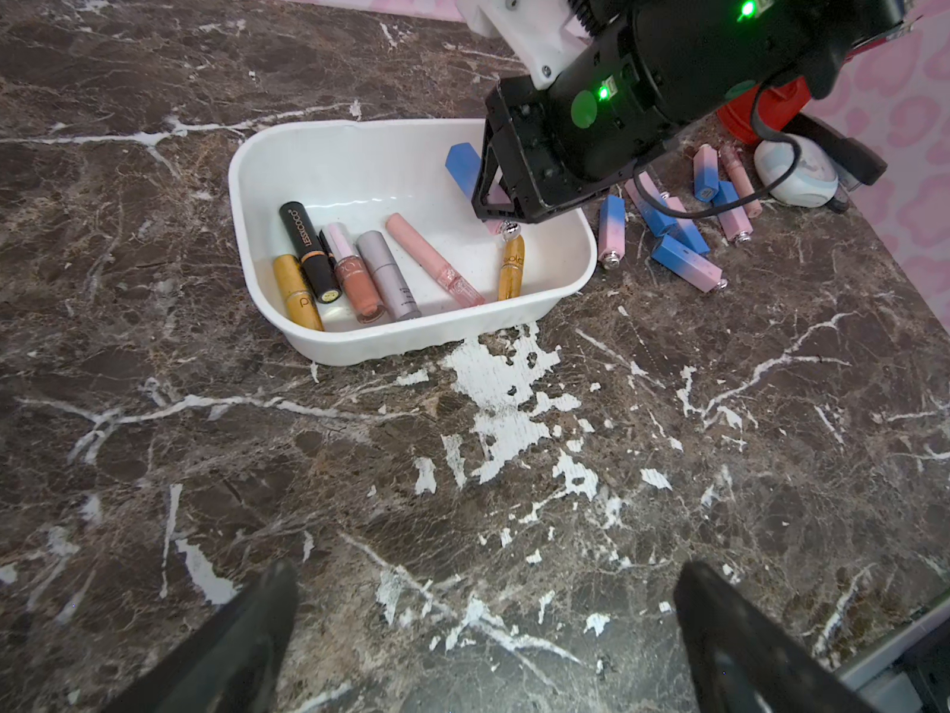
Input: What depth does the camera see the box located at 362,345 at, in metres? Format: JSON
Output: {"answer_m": 0.243}
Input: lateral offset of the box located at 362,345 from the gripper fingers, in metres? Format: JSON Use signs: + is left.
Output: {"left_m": 0.077}
